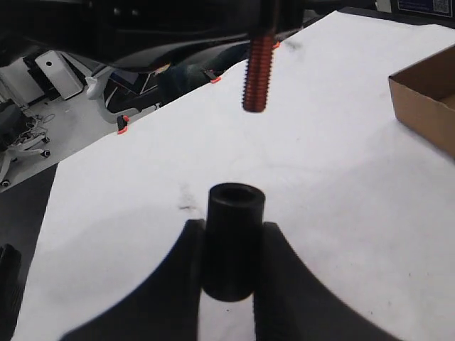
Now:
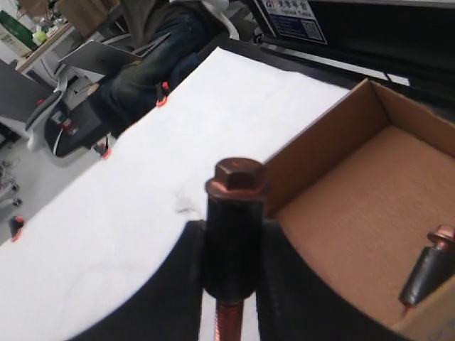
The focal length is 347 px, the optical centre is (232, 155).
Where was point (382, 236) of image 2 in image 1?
out of view
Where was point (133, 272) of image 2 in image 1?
[268, 147]
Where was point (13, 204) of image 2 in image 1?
[42, 154]
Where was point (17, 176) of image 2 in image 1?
[49, 130]
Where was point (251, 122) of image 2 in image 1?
[384, 56]
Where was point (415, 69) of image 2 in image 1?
out of view
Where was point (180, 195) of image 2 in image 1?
[311, 102]
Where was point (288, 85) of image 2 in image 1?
[424, 33]
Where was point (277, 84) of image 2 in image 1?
[410, 33]
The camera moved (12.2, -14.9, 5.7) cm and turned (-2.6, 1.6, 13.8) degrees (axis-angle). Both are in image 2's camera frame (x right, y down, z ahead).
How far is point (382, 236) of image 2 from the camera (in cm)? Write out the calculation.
Same point in image 1: out of view, so can't triangulate
Depth by eye ≈ 21.9 cm
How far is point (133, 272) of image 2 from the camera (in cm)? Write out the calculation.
Same point in image 1: (268, 147)
Lens distortion: small
Without the rotation = (268, 147) rotated by (2.6, -1.6, -13.8) degrees = (254, 124)
Parallax in y = 124 − 272 = -148 px
Pixels from centre = 124 − 155 = -31 px
Depth = (focal length × move down − pixels from centre × move ahead) ÷ parallax = (347 × (-14.9) − (-31) × 5.7) ÷ (-148) = (-5170.3 − (-176.7)) ÷ (-148) = -4993.6 ÷ (-148) = 33.7 cm
